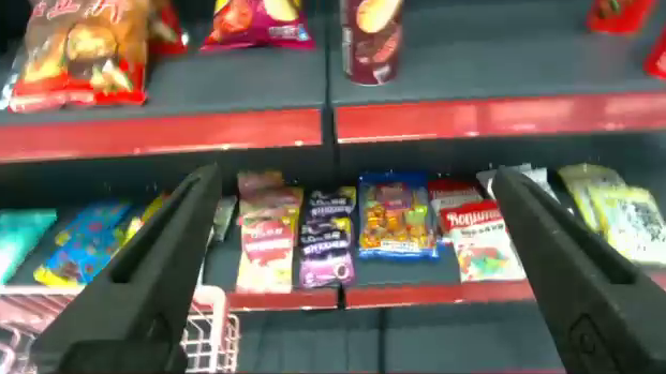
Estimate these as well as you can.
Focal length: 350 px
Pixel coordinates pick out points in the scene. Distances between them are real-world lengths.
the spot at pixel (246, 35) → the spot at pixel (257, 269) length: 42.8cm
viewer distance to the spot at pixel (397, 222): 73.4cm
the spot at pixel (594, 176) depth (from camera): 81.8cm
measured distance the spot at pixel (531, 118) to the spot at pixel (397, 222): 39.3cm
